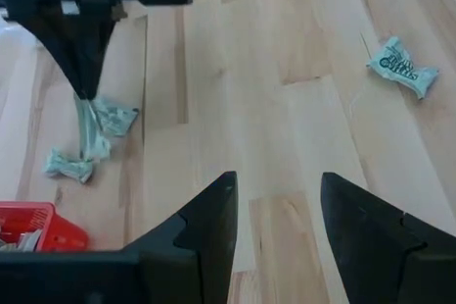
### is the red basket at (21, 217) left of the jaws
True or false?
true

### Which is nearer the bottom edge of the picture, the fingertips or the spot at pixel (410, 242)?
the spot at pixel (410, 242)

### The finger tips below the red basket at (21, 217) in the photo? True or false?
false

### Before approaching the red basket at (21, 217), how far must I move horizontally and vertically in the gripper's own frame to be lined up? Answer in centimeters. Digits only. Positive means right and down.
-18.1, 8.4

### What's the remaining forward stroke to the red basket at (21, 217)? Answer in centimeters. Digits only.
9.9

